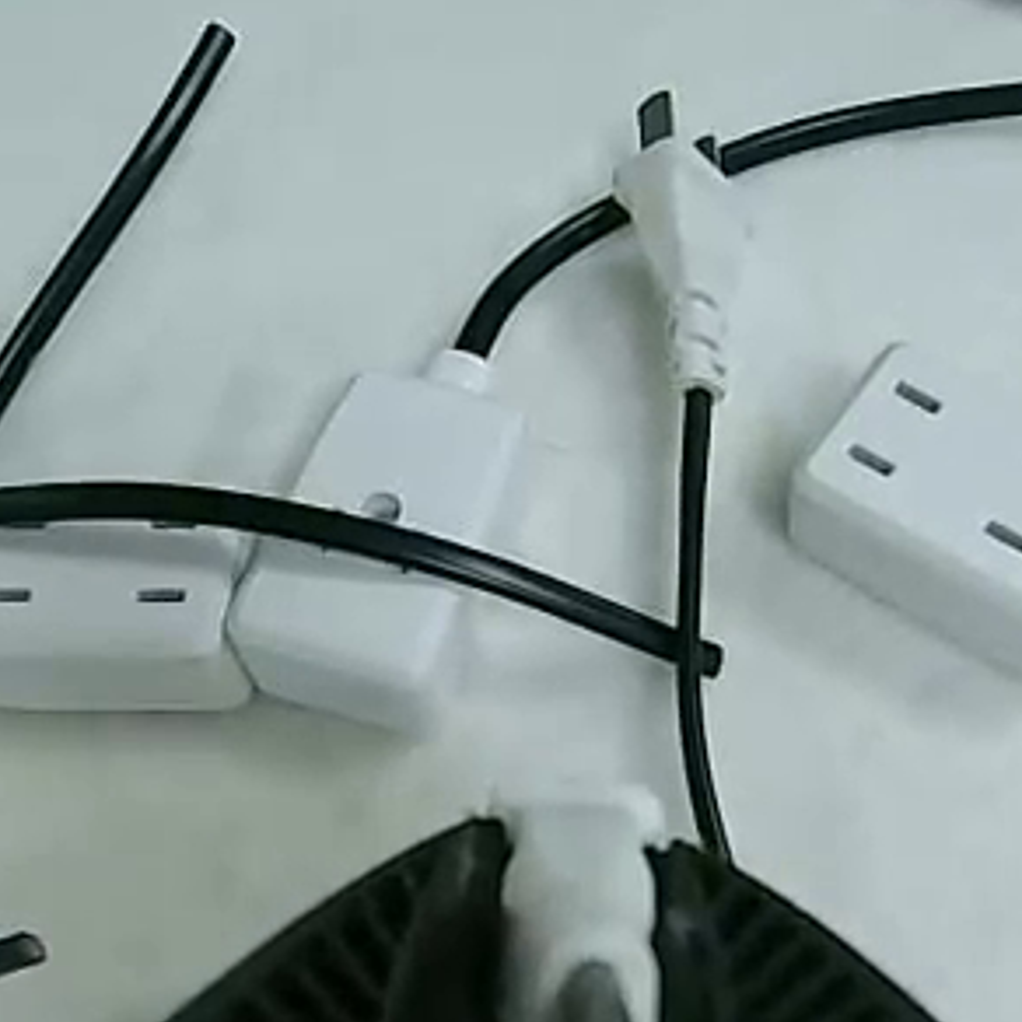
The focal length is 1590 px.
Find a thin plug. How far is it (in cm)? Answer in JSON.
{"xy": [684, 215], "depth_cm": 24.6}
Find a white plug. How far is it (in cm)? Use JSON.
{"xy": [572, 981], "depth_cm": 12.2}
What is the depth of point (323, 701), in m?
0.221
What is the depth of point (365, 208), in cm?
27.5
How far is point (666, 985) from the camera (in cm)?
12.2
